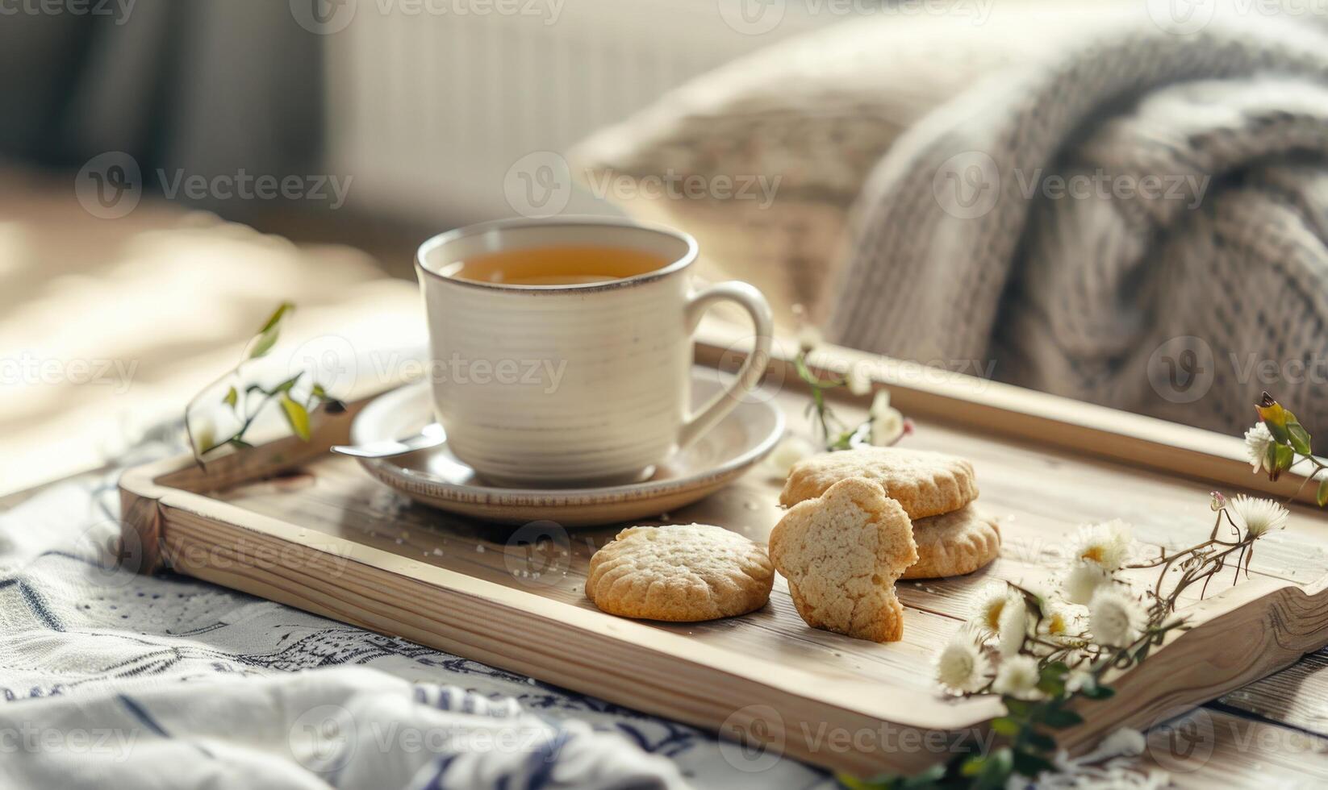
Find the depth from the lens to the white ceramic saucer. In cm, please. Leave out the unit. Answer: 67.2
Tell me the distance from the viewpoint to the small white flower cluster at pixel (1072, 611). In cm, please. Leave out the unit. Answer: 61.7
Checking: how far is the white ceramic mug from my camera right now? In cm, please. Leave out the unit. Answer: 68.1
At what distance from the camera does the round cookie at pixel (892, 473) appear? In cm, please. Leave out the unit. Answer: 64.2
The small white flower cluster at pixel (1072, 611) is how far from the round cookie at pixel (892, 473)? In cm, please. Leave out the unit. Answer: 7.3
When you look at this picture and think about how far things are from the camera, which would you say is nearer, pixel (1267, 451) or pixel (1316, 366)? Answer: pixel (1267, 451)
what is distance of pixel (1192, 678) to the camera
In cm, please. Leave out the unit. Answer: 59.0
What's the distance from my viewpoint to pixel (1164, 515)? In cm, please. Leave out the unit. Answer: 70.5
